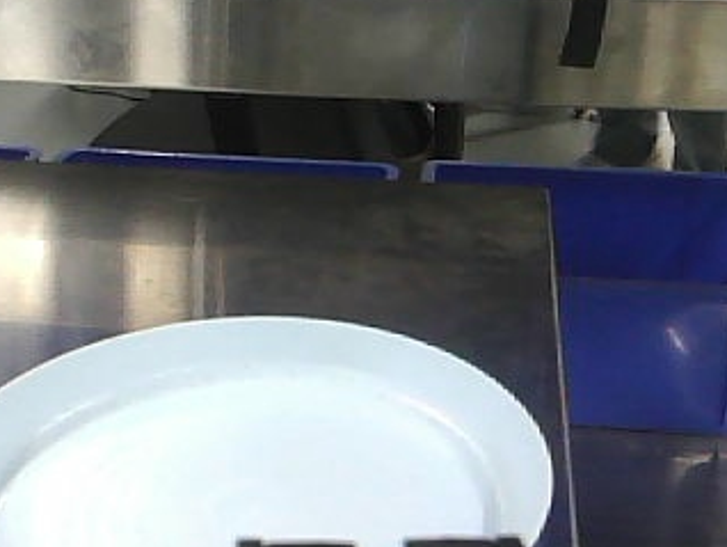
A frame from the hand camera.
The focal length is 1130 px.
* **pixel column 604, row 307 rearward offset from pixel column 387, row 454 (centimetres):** 74.7
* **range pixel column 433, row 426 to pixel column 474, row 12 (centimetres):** 26.9
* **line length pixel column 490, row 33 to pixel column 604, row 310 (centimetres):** 58.8
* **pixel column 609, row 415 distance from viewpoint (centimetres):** 116.6
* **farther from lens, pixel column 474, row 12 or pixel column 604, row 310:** pixel column 604, row 310
